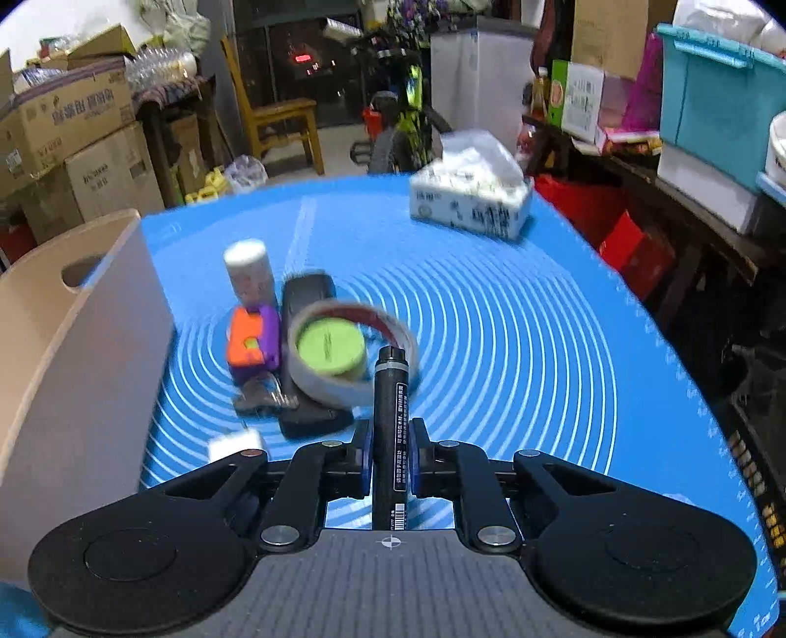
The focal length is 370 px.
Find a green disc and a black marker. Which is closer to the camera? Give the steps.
Green disc: pixel (326, 346), depth ≈ 24.2 cm
Black marker: pixel (390, 417), depth ≈ 12.8 cm
Comparison: 12.8 < 24.2
Answer: black marker
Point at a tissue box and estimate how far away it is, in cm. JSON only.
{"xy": [471, 201], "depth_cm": 38.3}
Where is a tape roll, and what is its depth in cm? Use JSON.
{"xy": [352, 387], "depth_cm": 22.3}
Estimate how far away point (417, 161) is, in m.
0.818
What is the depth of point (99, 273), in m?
0.172
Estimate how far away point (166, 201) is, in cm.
107.3
